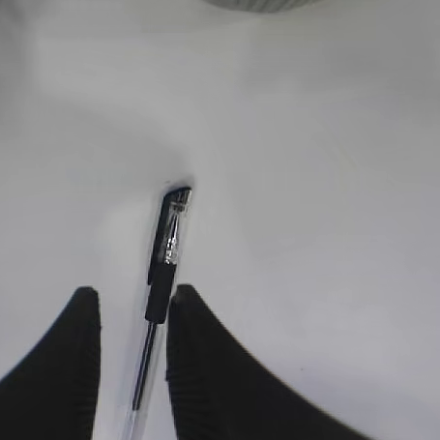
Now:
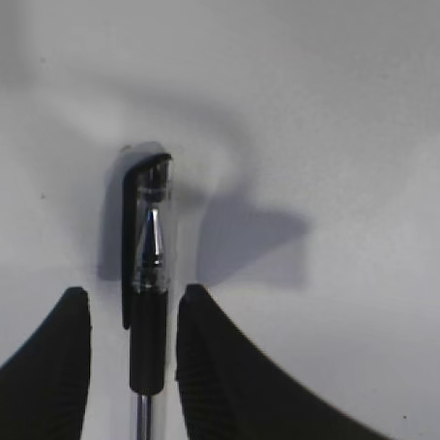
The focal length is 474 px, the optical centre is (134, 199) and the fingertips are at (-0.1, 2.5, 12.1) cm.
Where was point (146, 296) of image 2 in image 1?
[164, 263]
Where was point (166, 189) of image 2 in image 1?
[186, 205]
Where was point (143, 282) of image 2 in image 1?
[164, 256]
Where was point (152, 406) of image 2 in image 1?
[156, 331]
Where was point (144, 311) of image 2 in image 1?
[162, 272]
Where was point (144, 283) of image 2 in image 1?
[165, 256]
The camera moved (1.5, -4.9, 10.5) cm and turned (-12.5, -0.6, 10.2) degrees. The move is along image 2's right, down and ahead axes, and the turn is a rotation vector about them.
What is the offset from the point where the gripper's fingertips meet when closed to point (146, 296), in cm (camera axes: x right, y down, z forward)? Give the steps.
Same point in image 1: (164, 263)
Lens distortion: small
With the camera's turn undone = (164, 263) rotated by (12.5, 0.6, -10.2) degrees = (170, 153)
Parallax in y = 153 - 296 = -143 px
Pixels from centre = 153 - 199 = -46 px
Depth = (focal length * move down - pixels from centre * move ahead) / parallax = (474 * (-4.9) - (-46) * 10.5) / (-143) = (-2322.6 - (-483)) / (-143) = -1839.6 / (-143) = 12.9 cm
Right of the camera = (x - centre x) * depth / focal length = (146 - 134) * 12.9 / 474 = 0.3 cm
Down from the camera = (y - centre y) * depth / focal length = (296 - 199) * 12.9 / 474 = 2.6 cm
From the fingertips = (right, down, depth) - fingertips = (0.3, 2.6, 12.9) - (-0.1, 2.5, 12.1) = (0.4, 0.1, 0.8) cm
Is that point where the fingertips would close? maybe
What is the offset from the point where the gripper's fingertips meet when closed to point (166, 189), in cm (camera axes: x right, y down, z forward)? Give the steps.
Same point in image 1: (186, 205)
Lens distortion: small
With the camera's turn undone = (186, 205) rotated by (12.5, 0.6, -10.2) degrees = (183, 91)
Parallax in y = 91 - 189 = -98 px
Pixels from centre = 91 - 199 = -108 px
Depth = (focal length * move down - pixels from centre * move ahead) / parallax = (474 * (-4.9) - (-108) * 10.5) / (-98) = (-2322.6 - (-1134)) / (-98) = -1188.6 / (-98) = 12.1 cm
Right of the camera = (x - centre x) * depth / focal length = (166 - 134) * 12.1 / 474 = 0.8 cm
Down from the camera = (y - centre y) * depth / focal length = (189 - 199) * 12.1 / 474 = -0.3 cm
From the fingertips = (right, down, depth) - fingertips = (0.8, -0.3, 12.1) - (-0.1, 2.5, 12.1) = (0.9, -2.8, 0.0) cm
Is that point where the fingertips would close? no
